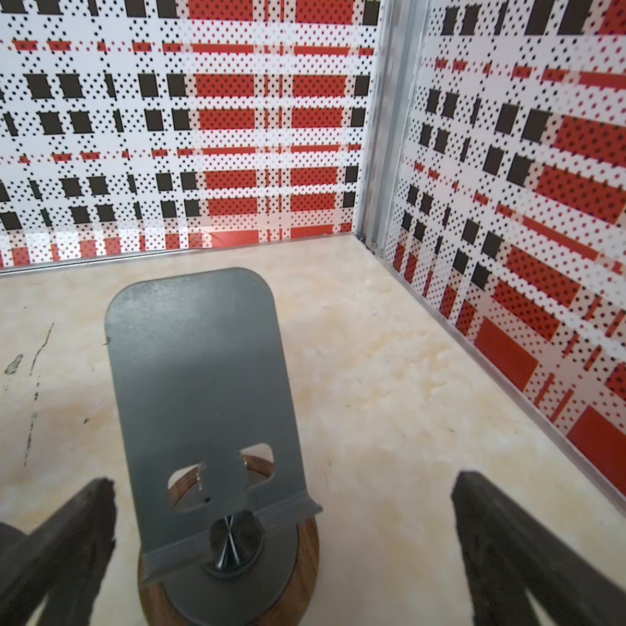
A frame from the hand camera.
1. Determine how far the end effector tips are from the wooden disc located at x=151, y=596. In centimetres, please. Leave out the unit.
12.3
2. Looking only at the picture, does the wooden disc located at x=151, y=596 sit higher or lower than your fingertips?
lower
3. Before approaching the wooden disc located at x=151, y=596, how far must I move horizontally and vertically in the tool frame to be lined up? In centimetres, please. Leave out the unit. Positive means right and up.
-6.2, -10.2
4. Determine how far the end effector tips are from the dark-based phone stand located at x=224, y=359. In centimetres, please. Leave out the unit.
6.1
